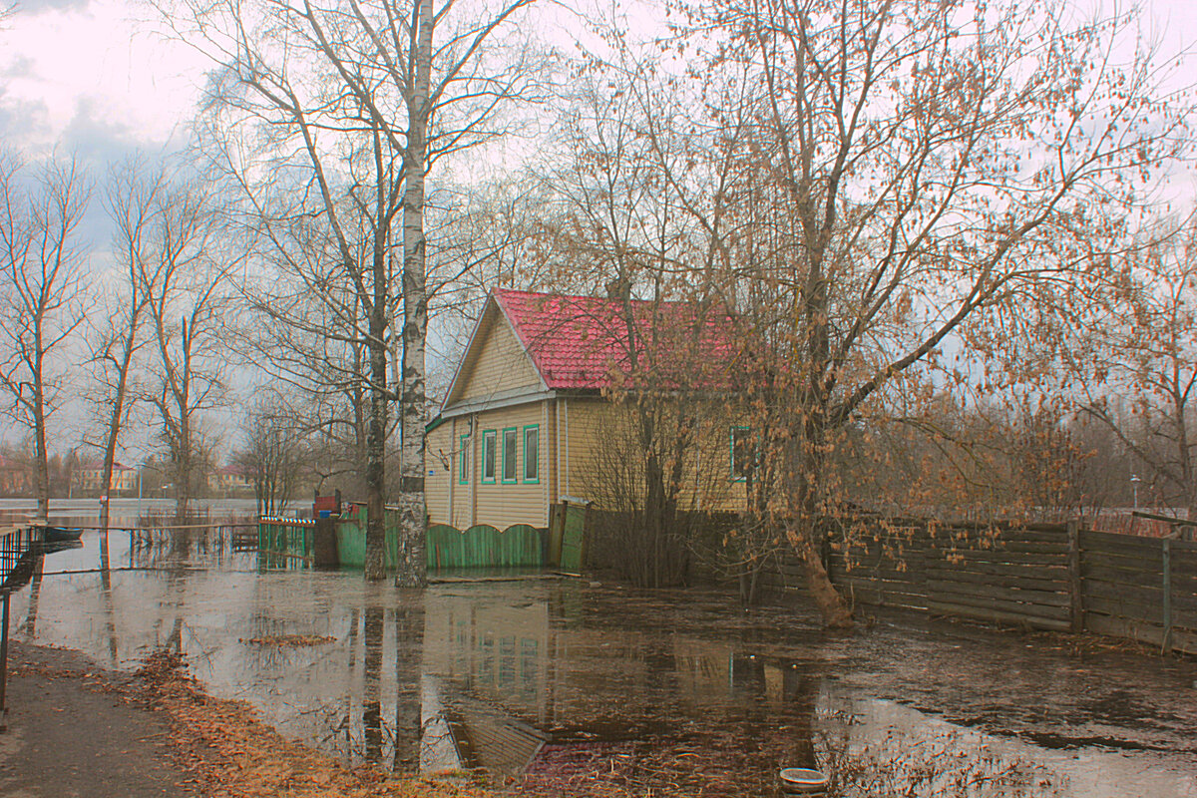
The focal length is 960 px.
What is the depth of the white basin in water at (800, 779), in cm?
573.0
